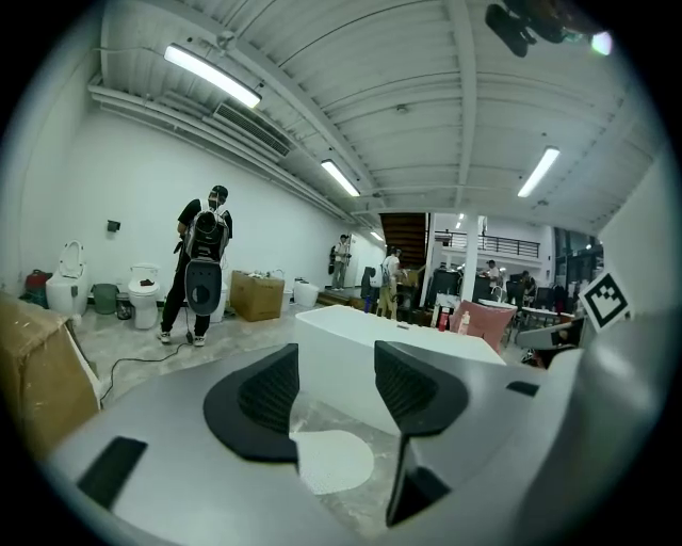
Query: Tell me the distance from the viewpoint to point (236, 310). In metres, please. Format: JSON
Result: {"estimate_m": 2.256}
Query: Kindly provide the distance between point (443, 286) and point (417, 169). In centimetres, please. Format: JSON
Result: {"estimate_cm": 240.8}
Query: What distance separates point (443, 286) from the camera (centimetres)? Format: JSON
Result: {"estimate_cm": 309.9}
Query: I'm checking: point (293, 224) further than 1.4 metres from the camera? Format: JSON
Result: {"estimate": true}
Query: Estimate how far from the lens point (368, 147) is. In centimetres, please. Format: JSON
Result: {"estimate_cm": 207.3}
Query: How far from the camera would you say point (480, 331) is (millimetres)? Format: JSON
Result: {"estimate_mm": 1197}
